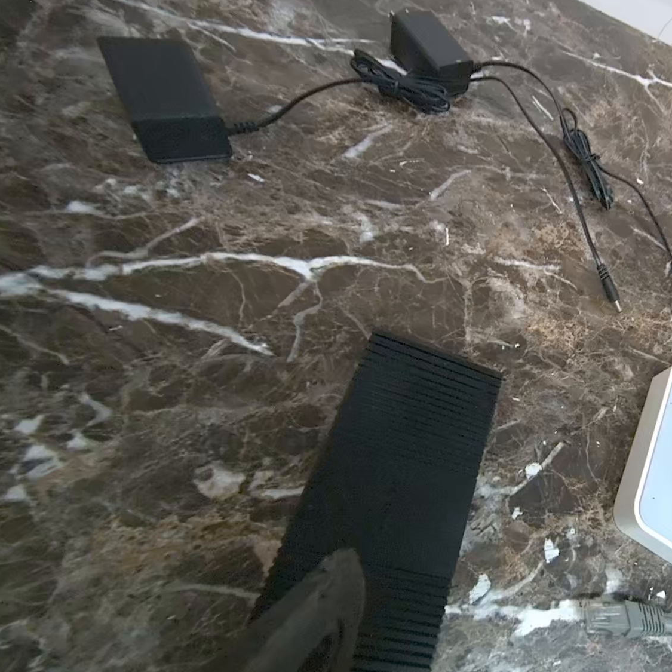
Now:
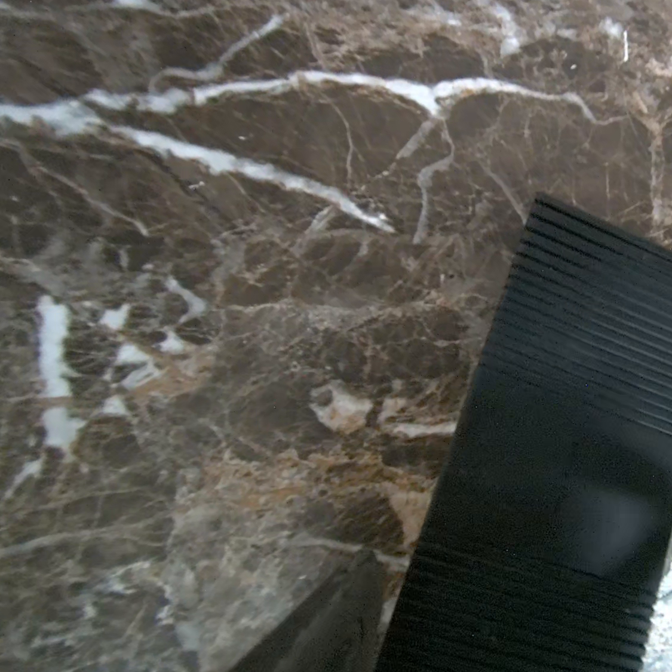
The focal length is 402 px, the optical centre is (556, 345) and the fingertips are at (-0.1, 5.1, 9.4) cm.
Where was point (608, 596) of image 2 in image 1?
[413, 583]
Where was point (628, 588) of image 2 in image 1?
[427, 576]
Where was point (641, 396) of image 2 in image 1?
[442, 449]
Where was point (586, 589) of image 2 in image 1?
[397, 580]
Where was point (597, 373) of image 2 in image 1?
[411, 436]
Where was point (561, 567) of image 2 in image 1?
[379, 566]
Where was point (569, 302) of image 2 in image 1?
[393, 393]
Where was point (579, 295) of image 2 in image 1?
[400, 388]
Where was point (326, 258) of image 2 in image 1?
[217, 375]
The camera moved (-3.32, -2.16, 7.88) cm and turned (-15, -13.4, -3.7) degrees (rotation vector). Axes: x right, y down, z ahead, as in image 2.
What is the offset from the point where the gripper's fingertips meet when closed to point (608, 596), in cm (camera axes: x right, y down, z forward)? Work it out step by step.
Same point in image 1: (413, 583)
Lens distortion: small
Corrected for the turn = (413, 583) rotated by (15, 13.4, 3.7) degrees = (512, 444)
Disparity in y = 444 - 596 = -152 px
Pixels from centre = 444 - 345 = 99 px
Depth = (focal length · move down - pixels from centre · move ahead) / disparity = (402 · (-2.16) - 99 · 7.88) / (-152) = (-868.32 - 780.12) / (-152) = -1648.44 / (-152) = 10.8 cm
Right of the camera ≈ 1.4 cm
Down from the camera ≈ 6.3 cm
Offset = (right, down, depth) - fingertips = (1.4, 6.3, 10.8) - (-0.1, 5.1, 9.4) = (1.5, 1.2, 1.4) cm
Would the fingertips close on that exact spot? no
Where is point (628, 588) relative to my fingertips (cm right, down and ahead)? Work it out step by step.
Same point in image 1: (427, 576)
Lens distortion: small
Corrected for the turn = (427, 576) rotated by (15, 13.4, 3.7) degrees = (524, 440)
Disparity in y = 440 - 588 = -148 px
Pixels from centre = 440 - 345 = 95 px
Depth = (focal length · move down - pixels from centre · move ahead) / disparity = (402 · (-2.16) - 95 · 7.88) / (-148) = (-868.32 - 748.6) / (-148) = -1616.92 / (-148) = 10.9 cm
Right of the camera ≈ 1.9 cm
Down from the camera ≈ 6.1 cm
Offset = (right, down, depth) - fingertips = (1.9, 6.1, 10.9) - (-0.1, 5.1, 9.4) = (2.0, 1.0, 1.5) cm
Would the fingertips close on that exact spot? maybe
